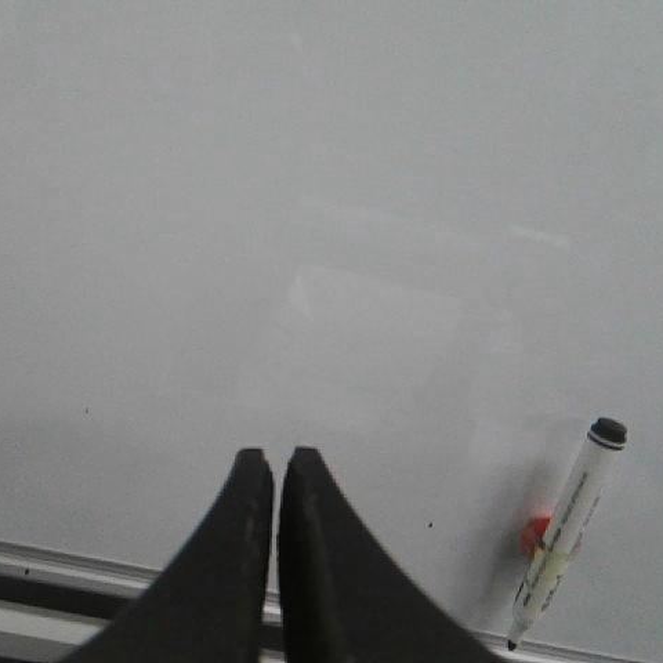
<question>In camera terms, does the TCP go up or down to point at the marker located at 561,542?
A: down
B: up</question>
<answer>A: down</answer>
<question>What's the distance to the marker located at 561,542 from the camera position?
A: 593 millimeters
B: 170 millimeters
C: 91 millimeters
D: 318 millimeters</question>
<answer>D: 318 millimeters</answer>
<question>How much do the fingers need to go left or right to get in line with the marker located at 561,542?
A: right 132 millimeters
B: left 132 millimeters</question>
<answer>A: right 132 millimeters</answer>
